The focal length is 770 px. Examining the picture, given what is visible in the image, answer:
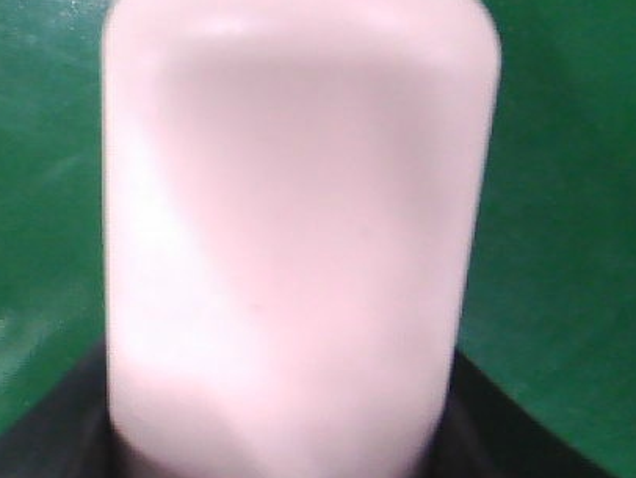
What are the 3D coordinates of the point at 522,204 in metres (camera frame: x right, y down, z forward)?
(0.055, -0.010, 0.215)

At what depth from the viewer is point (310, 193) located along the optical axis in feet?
0.263

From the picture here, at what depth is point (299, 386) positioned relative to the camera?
8.9 centimetres

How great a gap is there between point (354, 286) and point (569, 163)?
143 millimetres

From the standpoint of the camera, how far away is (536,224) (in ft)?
0.712

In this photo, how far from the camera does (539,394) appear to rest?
0.778 ft

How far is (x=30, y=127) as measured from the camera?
0.676 feet

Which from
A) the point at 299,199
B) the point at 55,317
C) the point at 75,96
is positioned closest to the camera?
the point at 299,199

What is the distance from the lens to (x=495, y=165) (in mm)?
211

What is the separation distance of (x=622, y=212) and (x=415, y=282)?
14.7cm

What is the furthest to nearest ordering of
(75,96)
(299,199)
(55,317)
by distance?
(55,317) > (75,96) > (299,199)

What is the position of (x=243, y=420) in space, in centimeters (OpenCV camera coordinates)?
(-0.9, 2.1, 9.1)

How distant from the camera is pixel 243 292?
0.084 metres

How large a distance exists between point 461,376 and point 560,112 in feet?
0.391

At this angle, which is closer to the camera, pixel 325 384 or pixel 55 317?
pixel 325 384

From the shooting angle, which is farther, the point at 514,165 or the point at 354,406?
the point at 514,165

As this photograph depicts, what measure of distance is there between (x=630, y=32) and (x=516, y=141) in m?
0.038

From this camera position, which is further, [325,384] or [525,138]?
[525,138]

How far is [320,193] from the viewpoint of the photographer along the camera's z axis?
8.0 centimetres

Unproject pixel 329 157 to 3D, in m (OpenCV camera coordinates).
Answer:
(0.001, -0.008, 0.079)

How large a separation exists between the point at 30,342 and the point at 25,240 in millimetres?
33

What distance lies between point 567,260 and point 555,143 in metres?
0.034

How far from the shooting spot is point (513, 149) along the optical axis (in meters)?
0.209
